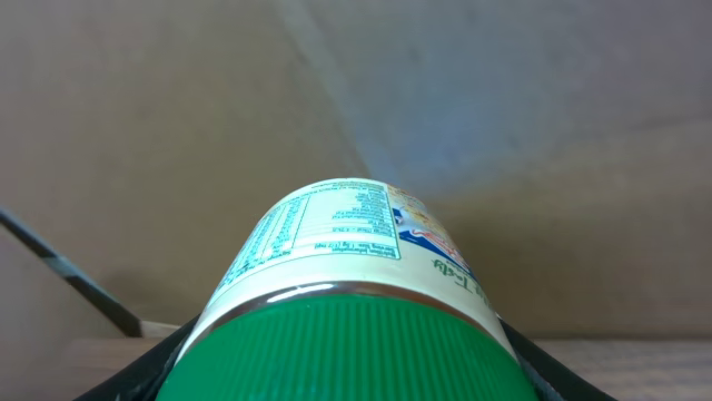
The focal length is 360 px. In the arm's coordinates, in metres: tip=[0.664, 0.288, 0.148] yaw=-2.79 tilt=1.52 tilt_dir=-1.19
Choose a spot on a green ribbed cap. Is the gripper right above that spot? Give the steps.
Green ribbed cap: at (329, 346)
Where the gripper would land: (352, 331)
Gap right in the image ≈ 0.012 m (as if seen from straight overhead; perspective puts the point's pixel left of the landing spot)
Gap up in the image ≈ -0.030 m
Image right, in the arm's axes = (cos(yaw), sin(yaw)) = (cos(-2.79), sin(-2.79)) = (-0.939, -0.344)
Image up, in the arm's axes = (-sin(yaw), cos(yaw)) = (0.344, -0.939)
Move = gap right × image right + gap up × image up = 0.012 × (-0.939, -0.344) + (-0.030) × (0.344, -0.939) = (-0.022, 0.024) m
Goal = tip + move = (0.664, 0.288) + (-0.022, 0.024) = (0.642, 0.312) m
Distance to move = √((-0.022)² + 0.024²) = 0.033 m
Lined up (within 0.02 m)? 0.033 ≥ 0.02, so no
